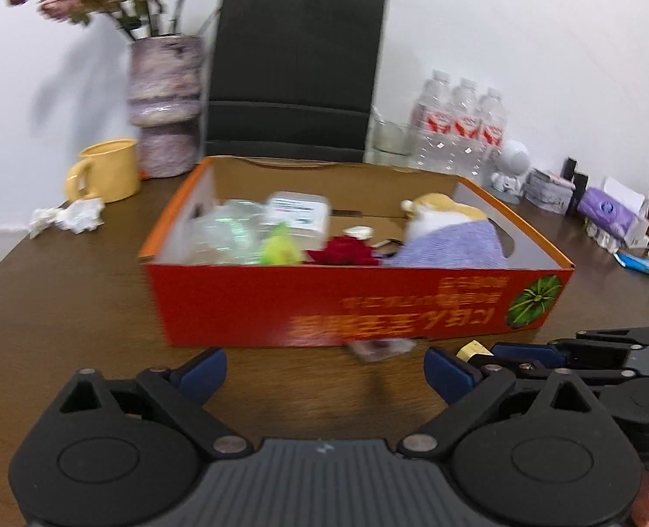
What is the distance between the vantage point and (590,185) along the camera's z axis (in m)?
0.669

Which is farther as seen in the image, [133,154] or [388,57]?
[388,57]

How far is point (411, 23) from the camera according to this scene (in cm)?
46.4

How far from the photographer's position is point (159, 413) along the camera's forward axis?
70mm

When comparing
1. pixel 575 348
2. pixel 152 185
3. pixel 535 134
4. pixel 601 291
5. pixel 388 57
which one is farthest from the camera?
pixel 535 134

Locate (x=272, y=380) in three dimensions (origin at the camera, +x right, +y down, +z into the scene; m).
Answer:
(-0.032, 0.072, 0.191)

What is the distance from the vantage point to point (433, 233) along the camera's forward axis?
0.266m

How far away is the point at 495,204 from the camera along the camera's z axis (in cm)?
33.2

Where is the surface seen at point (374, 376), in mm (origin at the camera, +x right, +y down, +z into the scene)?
(33, 73, 200)

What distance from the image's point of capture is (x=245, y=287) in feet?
0.575

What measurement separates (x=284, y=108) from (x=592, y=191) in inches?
25.04

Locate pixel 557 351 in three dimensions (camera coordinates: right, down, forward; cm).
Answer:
(14.5, 5.4, 15.9)

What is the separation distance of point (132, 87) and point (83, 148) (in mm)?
252

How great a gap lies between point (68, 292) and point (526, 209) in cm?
76.0

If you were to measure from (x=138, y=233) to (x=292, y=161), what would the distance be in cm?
19.5

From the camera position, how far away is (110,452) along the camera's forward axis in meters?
0.046

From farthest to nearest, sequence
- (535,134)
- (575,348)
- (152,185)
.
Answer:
(535,134) → (152,185) → (575,348)

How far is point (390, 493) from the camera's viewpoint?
1.72 inches

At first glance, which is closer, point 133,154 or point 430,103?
point 133,154

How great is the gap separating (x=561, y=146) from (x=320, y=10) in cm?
64.6

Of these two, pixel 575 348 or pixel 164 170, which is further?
pixel 164 170

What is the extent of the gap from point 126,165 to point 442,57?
1.898 ft

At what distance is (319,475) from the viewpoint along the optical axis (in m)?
0.049
